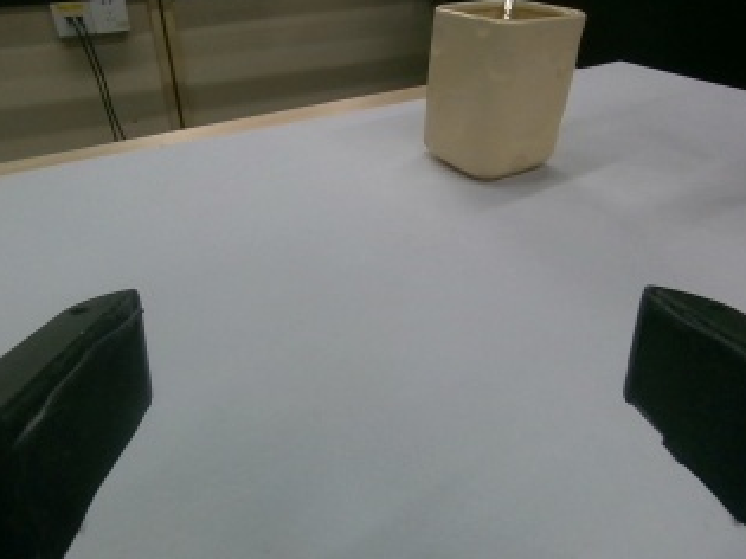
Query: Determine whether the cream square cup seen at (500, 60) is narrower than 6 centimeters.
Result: No
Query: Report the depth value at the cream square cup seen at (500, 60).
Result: 32.2 centimeters
